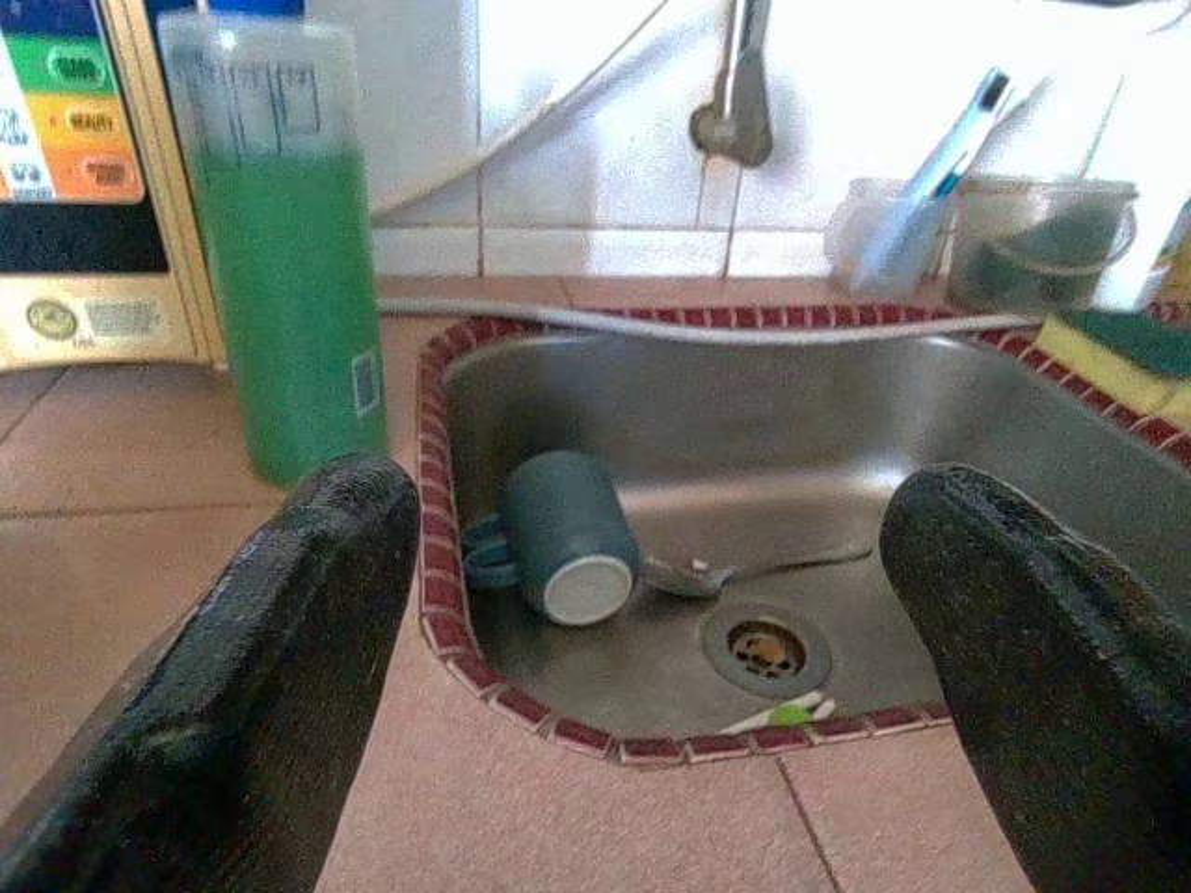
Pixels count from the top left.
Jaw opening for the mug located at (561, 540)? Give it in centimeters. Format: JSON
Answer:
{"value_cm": 9.8}
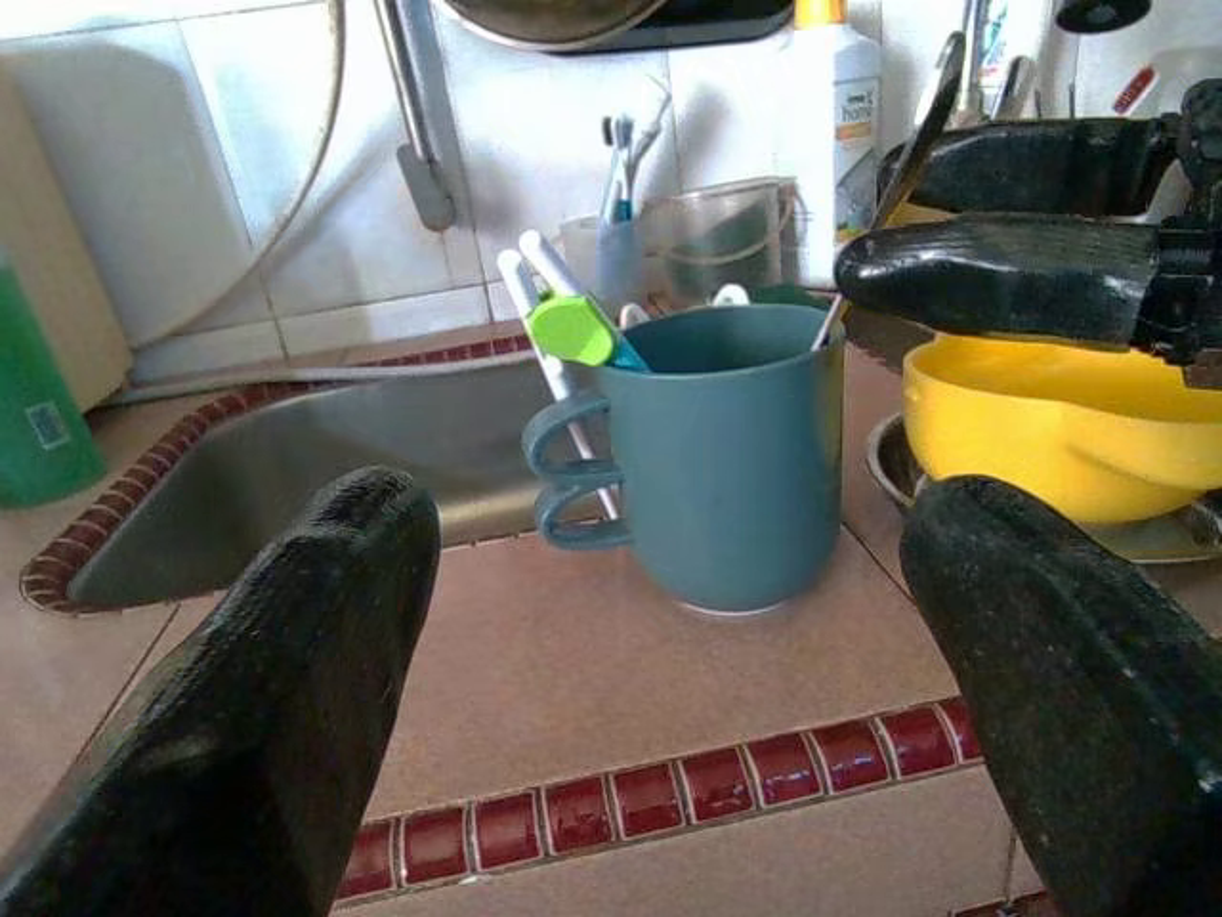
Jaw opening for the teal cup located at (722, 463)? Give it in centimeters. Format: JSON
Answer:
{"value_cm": 10.6}
